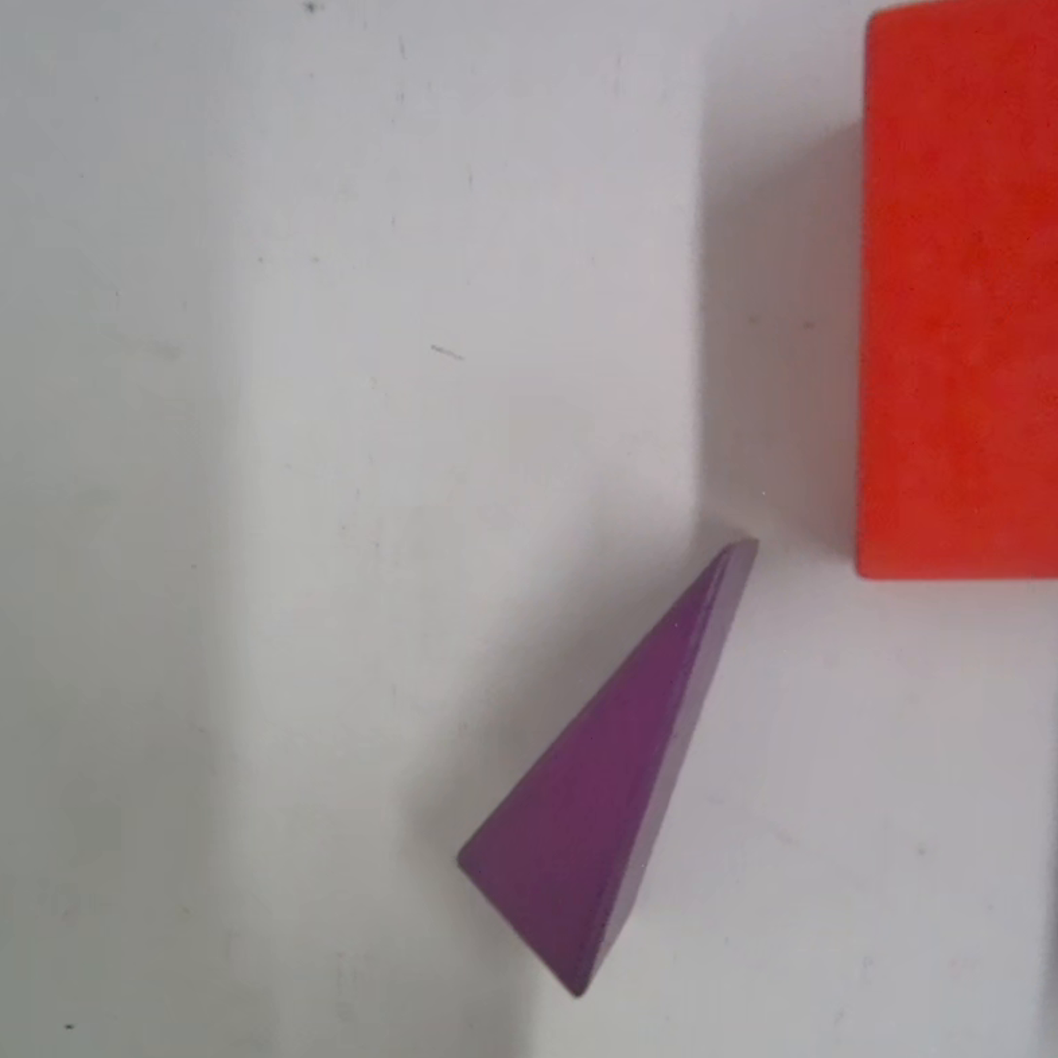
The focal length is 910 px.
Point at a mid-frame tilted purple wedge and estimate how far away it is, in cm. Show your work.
Position in the image: (595, 796)
Edge pixels: (517, 931), (739, 540)
Apparent size = sqrt((739 - 517)^2 + (931 - 540)^2) = 450 px
True size: about 6.1 cm
Distance = focal length * true size / apparent size = 910 * 6.1 / 450 = 12.3 cm
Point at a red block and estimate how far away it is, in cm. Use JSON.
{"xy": [1000, 264], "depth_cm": 9.9}
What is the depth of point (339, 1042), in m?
0.18
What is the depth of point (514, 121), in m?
0.14
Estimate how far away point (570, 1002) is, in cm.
16.0
